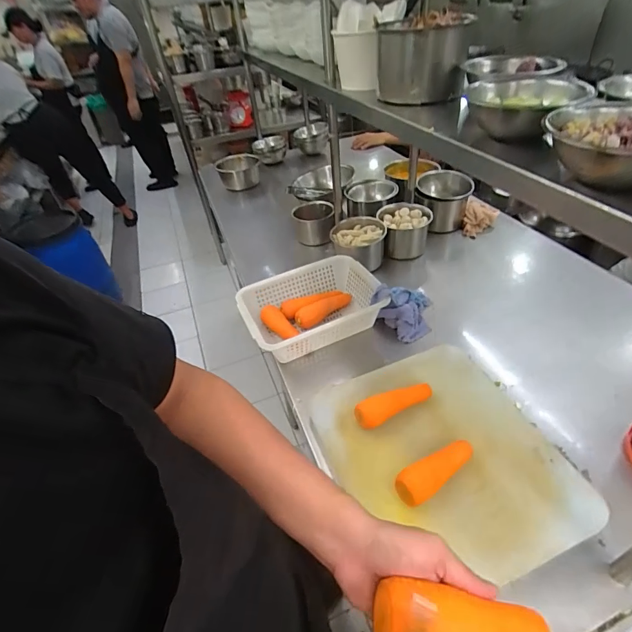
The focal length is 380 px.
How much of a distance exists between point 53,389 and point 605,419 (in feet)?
2.647

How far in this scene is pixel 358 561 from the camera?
1.056 ft

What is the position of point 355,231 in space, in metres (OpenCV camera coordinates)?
(0.112, -0.237, 1.075)

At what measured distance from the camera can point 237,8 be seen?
1.349 meters

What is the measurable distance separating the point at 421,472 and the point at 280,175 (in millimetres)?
1484

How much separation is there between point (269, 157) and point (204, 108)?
0.745 meters

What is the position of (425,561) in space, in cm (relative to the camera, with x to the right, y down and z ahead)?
(9.0, 20.0, 31.1)

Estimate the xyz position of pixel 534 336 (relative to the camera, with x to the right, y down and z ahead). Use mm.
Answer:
(476, 44, 820)

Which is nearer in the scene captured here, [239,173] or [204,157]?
[239,173]

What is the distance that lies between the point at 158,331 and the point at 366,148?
171.4cm

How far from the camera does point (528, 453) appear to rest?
0.610 m

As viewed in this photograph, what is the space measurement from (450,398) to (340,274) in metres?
0.427

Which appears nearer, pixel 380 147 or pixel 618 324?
pixel 618 324

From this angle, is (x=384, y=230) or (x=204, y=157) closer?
(x=384, y=230)

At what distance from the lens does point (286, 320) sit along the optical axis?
0.921 m

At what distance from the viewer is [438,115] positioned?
26.38 inches

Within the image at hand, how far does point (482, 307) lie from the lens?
911 millimetres

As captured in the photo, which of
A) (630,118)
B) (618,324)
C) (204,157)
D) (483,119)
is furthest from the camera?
(204,157)

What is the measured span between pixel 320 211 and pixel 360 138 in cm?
79.2

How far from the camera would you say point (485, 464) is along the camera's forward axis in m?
0.623

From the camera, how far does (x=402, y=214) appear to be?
44.22 inches

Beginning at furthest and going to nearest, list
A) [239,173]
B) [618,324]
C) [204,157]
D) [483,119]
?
[204,157]
[239,173]
[618,324]
[483,119]

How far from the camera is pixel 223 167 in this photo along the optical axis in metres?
1.503
